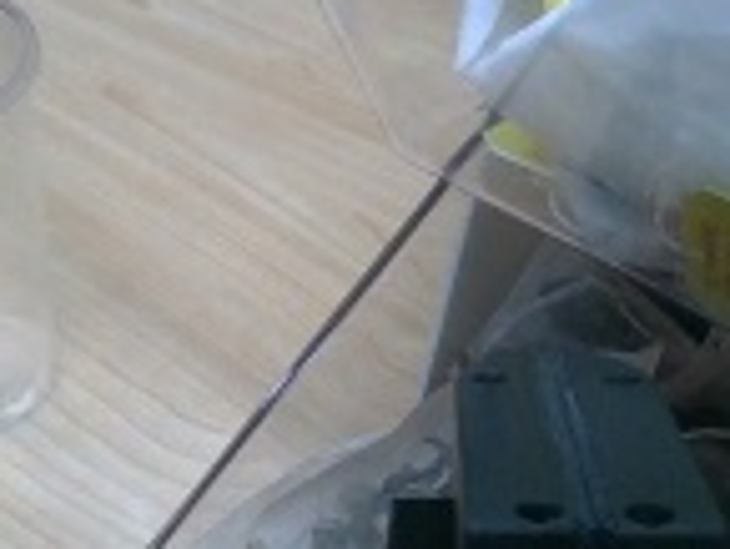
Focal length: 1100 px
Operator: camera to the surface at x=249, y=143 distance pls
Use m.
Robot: 0.385
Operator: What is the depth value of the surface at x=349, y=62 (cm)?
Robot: 43.0
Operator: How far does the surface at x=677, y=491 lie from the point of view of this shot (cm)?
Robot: 8.3
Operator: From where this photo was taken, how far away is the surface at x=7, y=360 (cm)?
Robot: 27.0
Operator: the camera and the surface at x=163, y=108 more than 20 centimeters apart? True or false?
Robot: true
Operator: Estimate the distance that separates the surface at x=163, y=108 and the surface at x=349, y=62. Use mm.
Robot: 75
